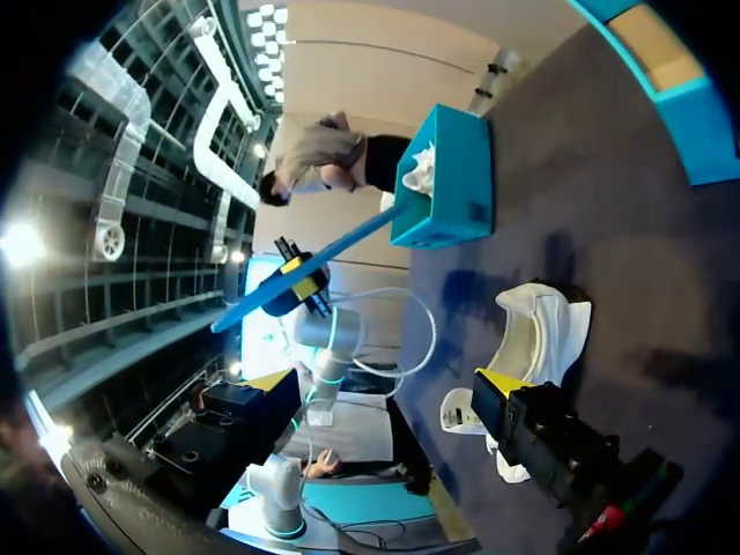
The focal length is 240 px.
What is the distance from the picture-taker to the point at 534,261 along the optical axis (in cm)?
34.1

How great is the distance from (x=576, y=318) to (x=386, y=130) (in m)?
2.35

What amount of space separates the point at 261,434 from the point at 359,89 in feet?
7.92

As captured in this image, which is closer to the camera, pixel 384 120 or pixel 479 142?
pixel 479 142

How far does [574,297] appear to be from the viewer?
25.6 cm

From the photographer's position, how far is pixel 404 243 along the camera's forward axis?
731mm

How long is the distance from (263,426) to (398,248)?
7.128 ft

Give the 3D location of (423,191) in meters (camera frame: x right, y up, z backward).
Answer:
(0.117, 0.294, -0.729)

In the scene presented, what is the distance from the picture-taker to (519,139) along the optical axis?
0.36 m

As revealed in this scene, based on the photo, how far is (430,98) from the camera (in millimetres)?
1769

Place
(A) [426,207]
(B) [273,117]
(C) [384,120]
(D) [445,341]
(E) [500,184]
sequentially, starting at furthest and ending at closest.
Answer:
(B) [273,117] → (C) [384,120] → (A) [426,207] → (D) [445,341] → (E) [500,184]

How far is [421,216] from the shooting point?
81.2 centimetres

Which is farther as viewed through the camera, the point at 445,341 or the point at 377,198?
the point at 377,198

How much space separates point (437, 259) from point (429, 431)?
0.54 metres

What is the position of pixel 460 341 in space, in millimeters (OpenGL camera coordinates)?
(177, -138, -556)

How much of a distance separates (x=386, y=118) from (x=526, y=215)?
2.23 metres

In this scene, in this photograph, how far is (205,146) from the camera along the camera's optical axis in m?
2.91

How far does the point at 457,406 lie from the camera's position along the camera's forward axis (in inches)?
10.11

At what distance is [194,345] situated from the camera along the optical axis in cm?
457.7

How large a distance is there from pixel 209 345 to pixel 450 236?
7078 mm

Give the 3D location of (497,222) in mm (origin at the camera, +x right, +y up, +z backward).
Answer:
(226, 125, -450)

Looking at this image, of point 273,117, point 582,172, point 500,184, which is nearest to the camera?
point 582,172

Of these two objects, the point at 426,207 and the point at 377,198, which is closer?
the point at 426,207
